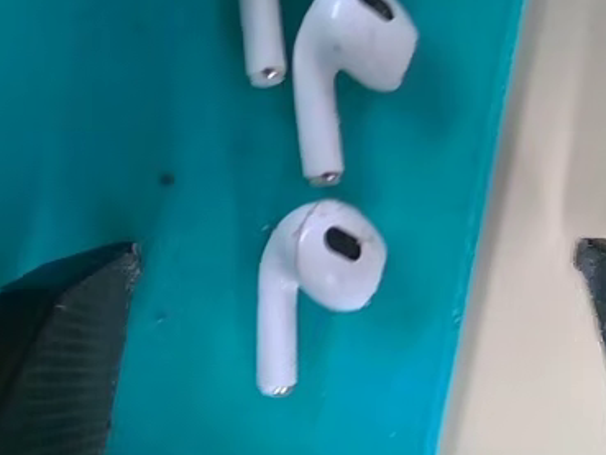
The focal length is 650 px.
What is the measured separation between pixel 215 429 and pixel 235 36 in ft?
0.23

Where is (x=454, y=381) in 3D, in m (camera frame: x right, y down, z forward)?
(0.028, 0.028, 0.119)

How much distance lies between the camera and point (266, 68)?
0.358 feet

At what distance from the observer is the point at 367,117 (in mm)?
116

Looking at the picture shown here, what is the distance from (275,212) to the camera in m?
0.12

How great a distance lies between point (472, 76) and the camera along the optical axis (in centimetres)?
11.7

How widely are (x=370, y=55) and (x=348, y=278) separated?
0.04 m

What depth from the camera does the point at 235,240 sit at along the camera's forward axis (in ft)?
0.38

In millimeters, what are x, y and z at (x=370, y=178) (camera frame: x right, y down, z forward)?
(12, -9, 116)

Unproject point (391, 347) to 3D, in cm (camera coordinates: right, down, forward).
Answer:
(1.6, 2.2, 11.7)

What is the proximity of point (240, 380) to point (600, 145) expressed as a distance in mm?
81

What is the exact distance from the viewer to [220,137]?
11.4 centimetres

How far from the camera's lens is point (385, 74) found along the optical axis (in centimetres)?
10.4

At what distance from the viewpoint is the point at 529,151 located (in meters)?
0.12

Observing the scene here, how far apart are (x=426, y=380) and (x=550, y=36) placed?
6.9 centimetres

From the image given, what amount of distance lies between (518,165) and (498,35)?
0.02 m

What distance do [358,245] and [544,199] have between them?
4.8cm

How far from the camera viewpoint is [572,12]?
122 mm
